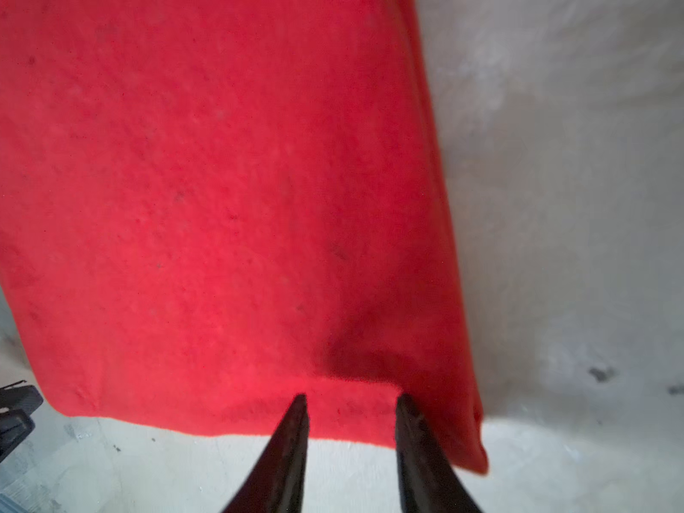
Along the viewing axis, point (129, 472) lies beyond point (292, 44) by 154 mm.
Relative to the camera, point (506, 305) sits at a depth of 85 mm.
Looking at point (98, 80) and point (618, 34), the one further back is point (98, 80).
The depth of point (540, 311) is 82 mm.
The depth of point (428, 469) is 64 mm.
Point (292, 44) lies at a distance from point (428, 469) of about 102 mm.
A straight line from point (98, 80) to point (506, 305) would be 155 mm long.
